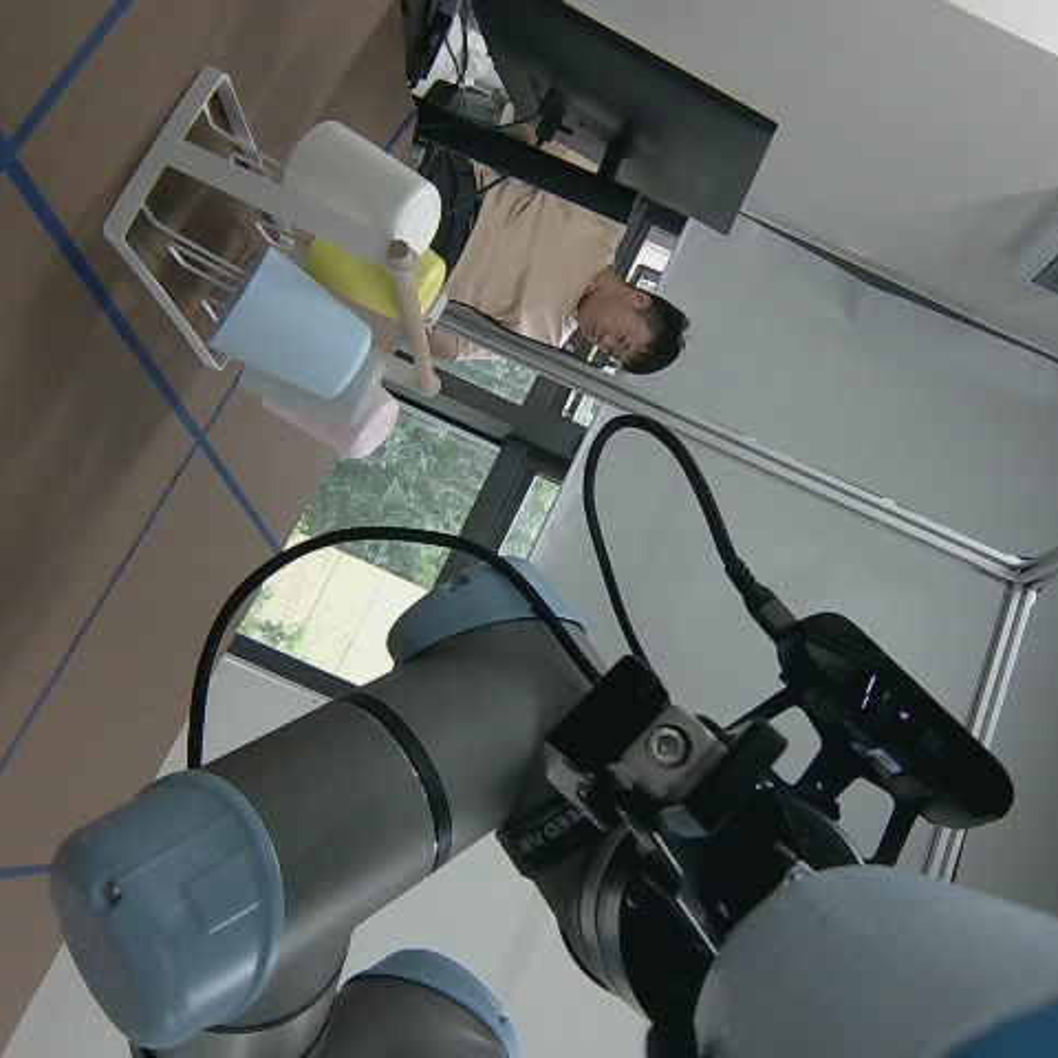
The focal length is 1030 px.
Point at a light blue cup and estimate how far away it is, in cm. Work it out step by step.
Position in the image: (287, 329)
Opposite edges: (272, 376), (325, 289)
Size in the image = sqrt((325 - 272)**2 + (376 - 289)**2) = 102 px
Actual size ~ 6.5 cm
Depth = focal length * actual size / size in the image = 1030 * 6.5 / 102 = 65.6 cm
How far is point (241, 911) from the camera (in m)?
0.335
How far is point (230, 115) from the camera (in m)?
0.695
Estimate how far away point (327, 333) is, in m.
0.650
